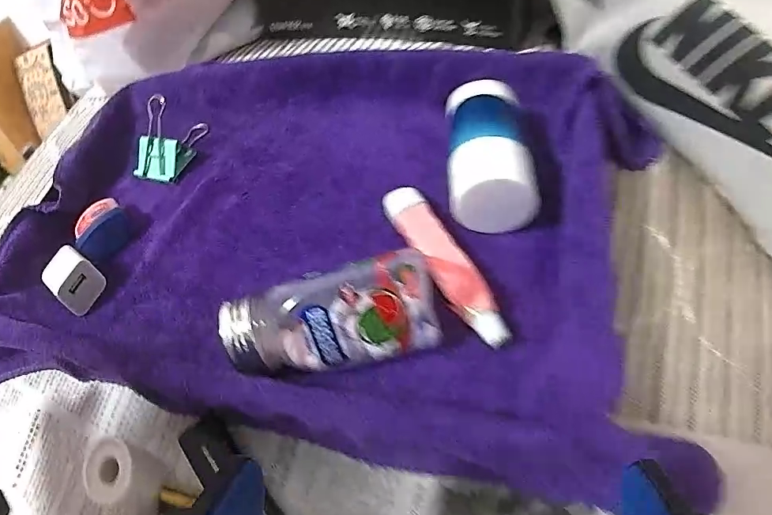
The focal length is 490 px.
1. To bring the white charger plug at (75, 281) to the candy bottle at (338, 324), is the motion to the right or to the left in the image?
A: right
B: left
A
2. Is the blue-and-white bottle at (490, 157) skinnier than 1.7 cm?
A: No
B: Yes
A
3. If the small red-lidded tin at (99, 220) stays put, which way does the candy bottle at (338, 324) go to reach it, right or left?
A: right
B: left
B
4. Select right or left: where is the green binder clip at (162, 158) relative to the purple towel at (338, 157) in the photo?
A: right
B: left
B
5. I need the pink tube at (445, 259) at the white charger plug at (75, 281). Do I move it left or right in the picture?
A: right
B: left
B
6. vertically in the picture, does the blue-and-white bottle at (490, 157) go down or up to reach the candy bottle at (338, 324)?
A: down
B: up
A
